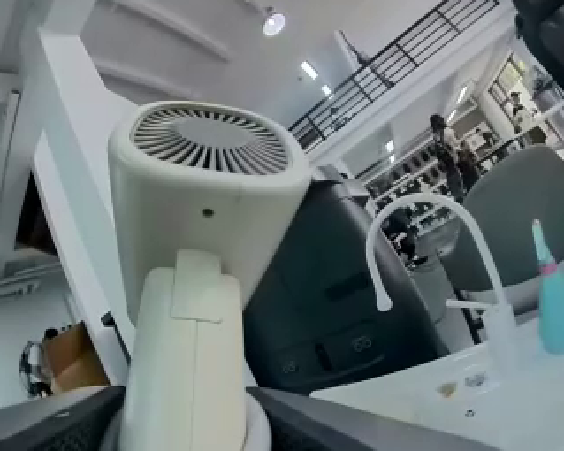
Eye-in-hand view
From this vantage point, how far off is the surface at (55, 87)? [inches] ~28.3 in
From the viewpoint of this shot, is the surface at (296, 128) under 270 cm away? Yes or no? no
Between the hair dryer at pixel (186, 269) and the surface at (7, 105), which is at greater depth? the surface at (7, 105)
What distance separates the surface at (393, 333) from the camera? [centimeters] ~70.1 cm
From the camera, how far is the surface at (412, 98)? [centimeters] ~508.6 cm
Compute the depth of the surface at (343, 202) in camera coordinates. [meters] ~0.785 m
